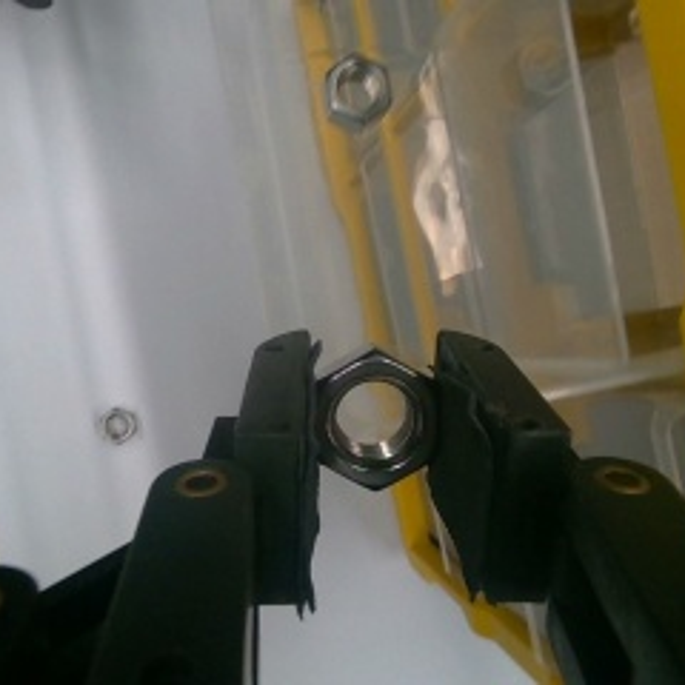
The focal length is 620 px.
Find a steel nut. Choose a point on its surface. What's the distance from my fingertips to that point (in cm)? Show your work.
Where the fingertips would meet: pixel (367, 378), depth ~ 11.2 cm
Steel nut: pixel (375, 463), depth ~ 10.6 cm
Ahead = object depth - fingertip depth = 10.6 - 11.2 = -0.6 cm
Right of the fingertips ~ 0.1 cm
Down from the fingertips ~ 1.4 cm
Straight-line distance = sqrt(ahead**2 + right**2 + down**2) = sqrt((-0.6)**2 + 0.1**2 + 1.4**2) = 1.5 cm
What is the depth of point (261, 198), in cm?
42.0
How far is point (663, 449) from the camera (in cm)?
15.6
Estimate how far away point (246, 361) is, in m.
0.415
